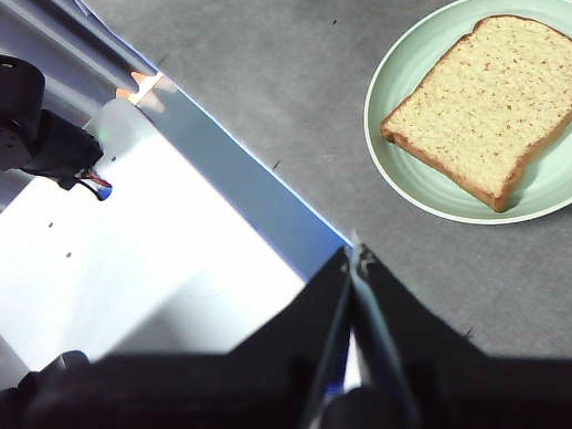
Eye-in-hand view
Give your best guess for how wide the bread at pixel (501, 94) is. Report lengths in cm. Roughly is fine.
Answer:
11
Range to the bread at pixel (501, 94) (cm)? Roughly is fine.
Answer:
37
